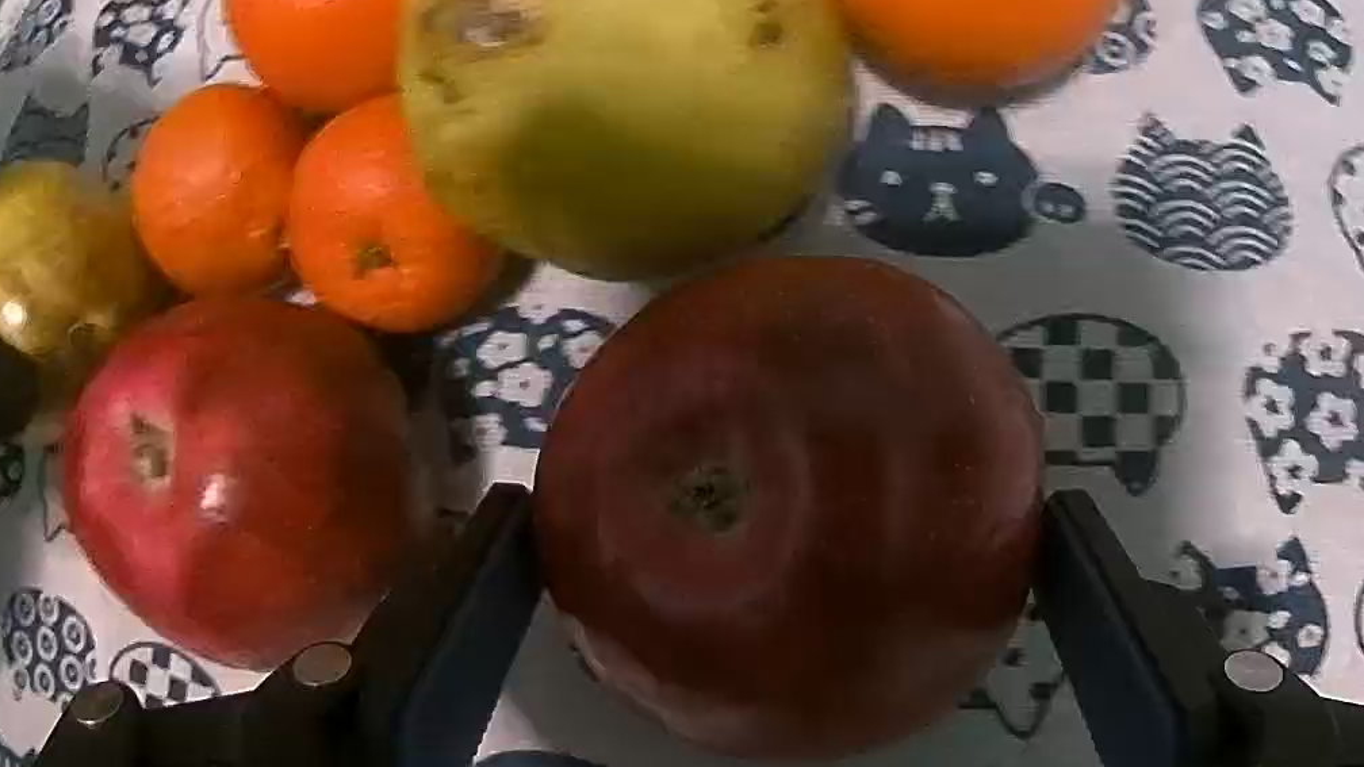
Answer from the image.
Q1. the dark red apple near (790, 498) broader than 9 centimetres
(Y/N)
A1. N

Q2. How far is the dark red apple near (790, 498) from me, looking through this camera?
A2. 86 millimetres

